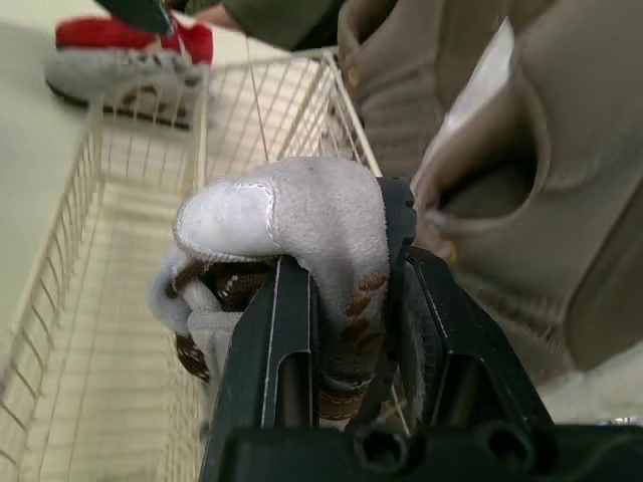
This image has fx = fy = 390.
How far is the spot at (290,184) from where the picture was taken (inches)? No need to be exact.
Its depth is about 3 in.

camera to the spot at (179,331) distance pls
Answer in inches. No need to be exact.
4 in from the camera.

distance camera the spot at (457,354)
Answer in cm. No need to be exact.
The spot at (457,354) sits about 6 cm away.

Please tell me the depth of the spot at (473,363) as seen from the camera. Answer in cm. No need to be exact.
Looks like 6 cm.

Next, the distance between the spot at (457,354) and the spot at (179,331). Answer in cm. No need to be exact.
I get 7 cm.

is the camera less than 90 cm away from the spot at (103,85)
yes

